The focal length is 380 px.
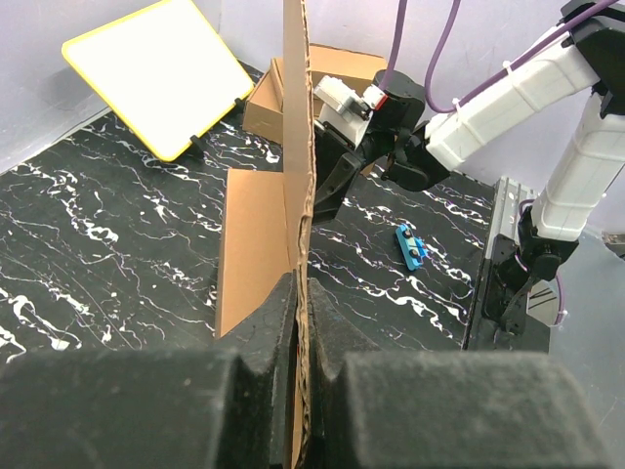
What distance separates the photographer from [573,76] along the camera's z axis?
0.382 metres

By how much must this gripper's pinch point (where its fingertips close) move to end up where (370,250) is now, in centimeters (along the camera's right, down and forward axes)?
(10.9, 0.3, 47.9)

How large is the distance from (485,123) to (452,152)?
4.9cm

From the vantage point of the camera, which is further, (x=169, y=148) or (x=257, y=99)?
(x=257, y=99)

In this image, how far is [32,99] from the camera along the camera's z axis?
563 millimetres

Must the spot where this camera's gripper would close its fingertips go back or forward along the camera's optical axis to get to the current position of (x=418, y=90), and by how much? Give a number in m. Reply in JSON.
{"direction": "forward", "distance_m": 0.305}

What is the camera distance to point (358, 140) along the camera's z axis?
0.434m

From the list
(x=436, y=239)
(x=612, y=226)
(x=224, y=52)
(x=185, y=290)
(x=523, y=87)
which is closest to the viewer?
(x=523, y=87)

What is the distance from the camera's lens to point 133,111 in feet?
1.894

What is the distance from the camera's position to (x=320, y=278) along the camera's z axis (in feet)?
1.872

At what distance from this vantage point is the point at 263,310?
0.106 metres

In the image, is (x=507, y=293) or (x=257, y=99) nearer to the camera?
(x=507, y=293)

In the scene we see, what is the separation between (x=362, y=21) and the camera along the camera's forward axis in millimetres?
757

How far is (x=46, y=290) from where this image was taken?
463mm

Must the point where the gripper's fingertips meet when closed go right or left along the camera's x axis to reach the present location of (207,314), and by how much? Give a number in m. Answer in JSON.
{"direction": "left", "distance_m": 0.125}

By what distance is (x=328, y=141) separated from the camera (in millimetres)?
437

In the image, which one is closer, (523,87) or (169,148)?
(523,87)

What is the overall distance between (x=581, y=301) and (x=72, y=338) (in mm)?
801

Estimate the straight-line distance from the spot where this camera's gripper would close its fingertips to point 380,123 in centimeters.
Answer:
36.9

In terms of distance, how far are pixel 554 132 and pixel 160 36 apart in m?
0.753

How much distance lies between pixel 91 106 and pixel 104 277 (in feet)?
1.122

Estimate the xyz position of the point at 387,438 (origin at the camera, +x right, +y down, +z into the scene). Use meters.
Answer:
(0.006, 0.015, 0.029)

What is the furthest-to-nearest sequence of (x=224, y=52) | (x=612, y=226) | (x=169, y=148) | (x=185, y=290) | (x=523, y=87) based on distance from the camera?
(x=612, y=226) > (x=224, y=52) > (x=169, y=148) > (x=185, y=290) > (x=523, y=87)

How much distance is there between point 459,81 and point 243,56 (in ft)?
1.690

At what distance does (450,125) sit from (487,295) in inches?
12.14

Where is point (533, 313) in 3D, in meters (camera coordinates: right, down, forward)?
(0.381, 0.127, 0.632)

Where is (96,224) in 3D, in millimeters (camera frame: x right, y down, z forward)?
(-294, -18, 535)
